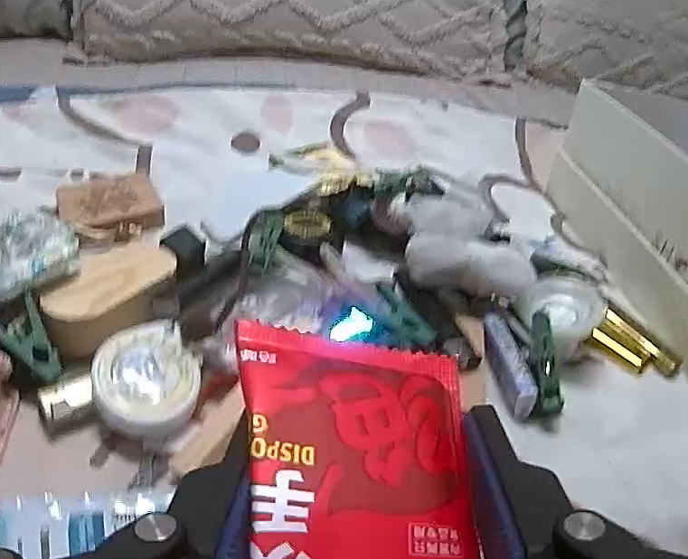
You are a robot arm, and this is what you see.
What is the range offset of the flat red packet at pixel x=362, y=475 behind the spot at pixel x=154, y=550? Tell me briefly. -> Estimated 28 millimeters.
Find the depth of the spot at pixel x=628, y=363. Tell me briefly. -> Depth: 309 millimeters.
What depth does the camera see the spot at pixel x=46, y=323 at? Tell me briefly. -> 249 millimeters, roughly.
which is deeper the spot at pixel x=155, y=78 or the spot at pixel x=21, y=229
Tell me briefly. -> The spot at pixel x=155, y=78 is more distant.
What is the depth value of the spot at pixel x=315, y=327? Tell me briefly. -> The camera is 262 millimeters from the spot at pixel x=315, y=327.
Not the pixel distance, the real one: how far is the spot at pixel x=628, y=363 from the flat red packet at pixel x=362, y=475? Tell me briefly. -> About 272 millimeters, straight-line.
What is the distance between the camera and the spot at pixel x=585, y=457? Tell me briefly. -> Maybe 255 millimeters.
